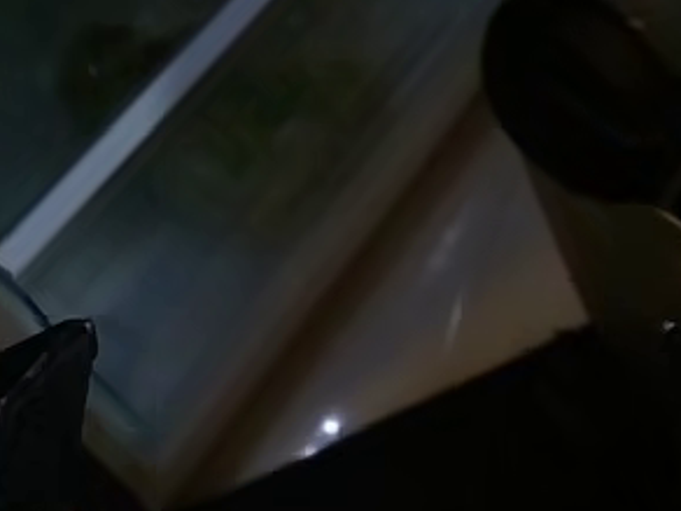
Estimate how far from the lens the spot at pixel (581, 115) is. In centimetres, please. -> 32.8 centimetres
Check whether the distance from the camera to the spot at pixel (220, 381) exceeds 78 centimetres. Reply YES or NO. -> NO
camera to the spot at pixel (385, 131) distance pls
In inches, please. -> 24.4 inches
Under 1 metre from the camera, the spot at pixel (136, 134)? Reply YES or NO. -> YES
